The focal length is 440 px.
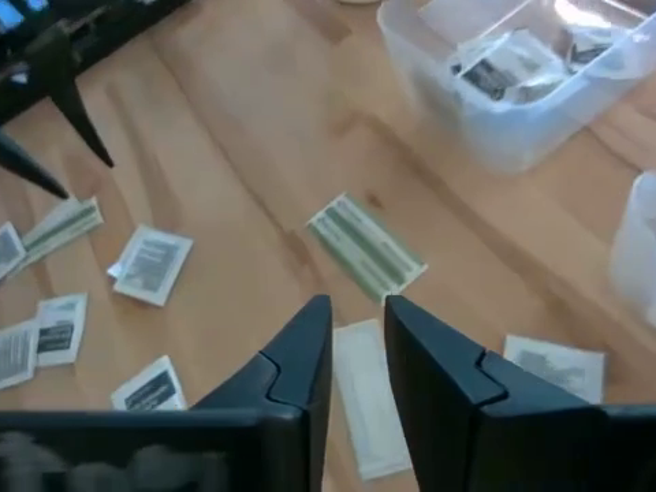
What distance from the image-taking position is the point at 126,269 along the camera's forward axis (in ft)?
1.166

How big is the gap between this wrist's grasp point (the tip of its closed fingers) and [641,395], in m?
0.210

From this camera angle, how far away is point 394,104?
1.194 ft

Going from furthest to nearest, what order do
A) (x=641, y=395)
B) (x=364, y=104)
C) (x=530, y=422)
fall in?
(x=364, y=104), (x=641, y=395), (x=530, y=422)

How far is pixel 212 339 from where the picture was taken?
313 millimetres

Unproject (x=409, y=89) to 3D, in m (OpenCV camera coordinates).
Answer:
(0.062, -0.120, 0.340)

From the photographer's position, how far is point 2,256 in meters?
0.403

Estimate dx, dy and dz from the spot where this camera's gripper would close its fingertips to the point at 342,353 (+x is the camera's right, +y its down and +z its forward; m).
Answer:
(-0.001, 0.051, 0.176)

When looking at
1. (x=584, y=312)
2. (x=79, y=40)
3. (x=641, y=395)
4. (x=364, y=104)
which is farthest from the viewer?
(x=79, y=40)

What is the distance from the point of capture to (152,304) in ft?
1.108

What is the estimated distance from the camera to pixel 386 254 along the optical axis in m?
0.308

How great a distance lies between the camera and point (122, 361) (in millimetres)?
324

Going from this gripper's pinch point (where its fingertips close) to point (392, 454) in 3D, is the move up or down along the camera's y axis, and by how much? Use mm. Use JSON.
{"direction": "down", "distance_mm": 101}

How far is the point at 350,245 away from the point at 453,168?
9.4 cm

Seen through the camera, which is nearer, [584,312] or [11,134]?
[584,312]

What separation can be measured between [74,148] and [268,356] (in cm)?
46.4

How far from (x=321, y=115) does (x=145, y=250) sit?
0.185 meters

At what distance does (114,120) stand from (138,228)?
0.485 feet

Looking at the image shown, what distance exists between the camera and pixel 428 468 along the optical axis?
8.0 cm

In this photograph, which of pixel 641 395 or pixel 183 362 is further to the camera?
pixel 183 362

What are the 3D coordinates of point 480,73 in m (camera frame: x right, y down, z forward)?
(0.107, -0.122, 0.311)

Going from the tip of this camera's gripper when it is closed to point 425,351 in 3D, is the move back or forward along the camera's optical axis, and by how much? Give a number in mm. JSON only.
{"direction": "back", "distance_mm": 32}

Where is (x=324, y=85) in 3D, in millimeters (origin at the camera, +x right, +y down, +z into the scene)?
(-3, -143, 393)

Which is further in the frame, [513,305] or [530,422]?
[513,305]

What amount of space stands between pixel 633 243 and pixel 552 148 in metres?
0.082

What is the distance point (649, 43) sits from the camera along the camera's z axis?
27.3 centimetres

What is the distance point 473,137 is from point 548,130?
0.045 metres
